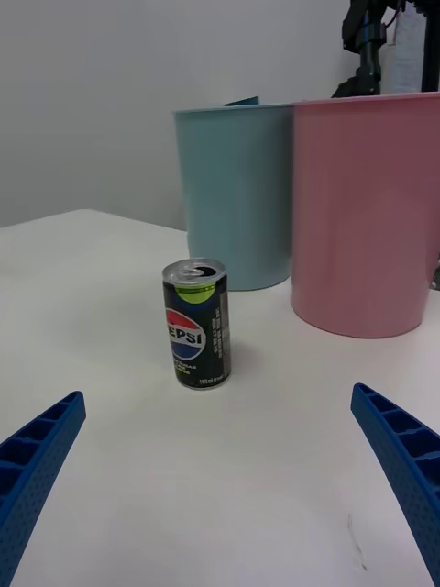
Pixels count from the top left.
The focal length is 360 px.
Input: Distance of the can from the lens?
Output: 27.4 cm
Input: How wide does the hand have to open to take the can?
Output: 5.0 cm
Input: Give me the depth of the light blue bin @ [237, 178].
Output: 41.2 cm
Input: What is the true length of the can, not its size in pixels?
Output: 11.1 cm
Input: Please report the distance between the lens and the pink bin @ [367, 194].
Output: 30.6 cm
